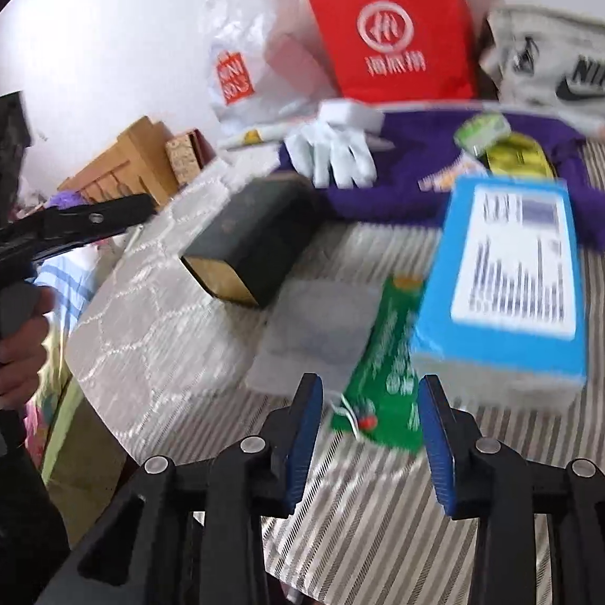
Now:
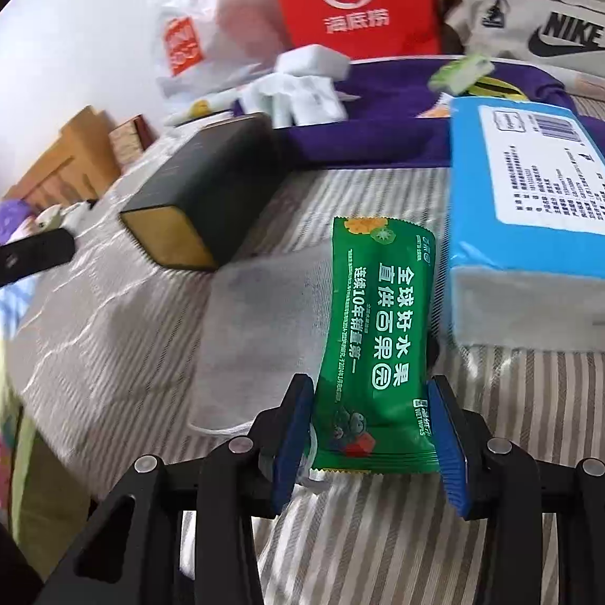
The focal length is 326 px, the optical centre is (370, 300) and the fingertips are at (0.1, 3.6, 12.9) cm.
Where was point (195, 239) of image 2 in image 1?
[244, 287]
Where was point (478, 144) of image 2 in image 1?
[460, 234]
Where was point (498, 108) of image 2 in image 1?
[492, 190]
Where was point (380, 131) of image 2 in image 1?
[397, 198]
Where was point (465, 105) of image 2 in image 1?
[464, 186]
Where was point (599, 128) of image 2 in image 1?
[595, 200]
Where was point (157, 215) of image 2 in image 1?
[211, 264]
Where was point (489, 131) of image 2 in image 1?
[474, 219]
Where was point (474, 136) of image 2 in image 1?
[460, 224]
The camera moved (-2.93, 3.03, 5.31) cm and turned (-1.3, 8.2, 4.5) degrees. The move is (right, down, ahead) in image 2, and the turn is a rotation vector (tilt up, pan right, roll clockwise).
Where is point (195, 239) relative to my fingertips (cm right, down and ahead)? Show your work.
Match in image 1: (244, 287)
Lens distortion: too large to triangulate
Depth by eye ~ 18.0 cm
Right of the camera ~ -10.9 cm
Down from the camera ~ -3.8 cm
From the fingertips = (right, down, depth) - fingertips = (-10.9, -3.8, 18.0) - (0.1, 3.6, 12.9) = (-11.0, -7.4, 5.1) cm
Is that point where the fingertips would close? no
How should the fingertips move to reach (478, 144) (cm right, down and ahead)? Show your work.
Match in image 1: (460, 234)
Lens distortion: too large to triangulate
Depth by eye ~ 14.2 cm
Right of the camera ~ 5.3 cm
Down from the camera ~ -7.7 cm
From the fingertips = (right, down, depth) - fingertips = (5.3, -7.7, 14.2) - (0.1, 3.6, 12.9) = (5.2, -11.3, 1.3) cm
Is that point where the fingertips would close? no
